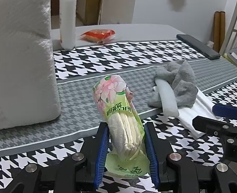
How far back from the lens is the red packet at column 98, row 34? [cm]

38.2 cm

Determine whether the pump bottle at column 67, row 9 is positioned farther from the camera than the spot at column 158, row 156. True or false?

true

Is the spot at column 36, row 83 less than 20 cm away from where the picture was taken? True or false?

true

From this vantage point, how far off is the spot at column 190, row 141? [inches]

7.7 in

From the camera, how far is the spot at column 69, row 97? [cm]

23.3 cm

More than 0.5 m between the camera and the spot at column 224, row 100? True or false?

false

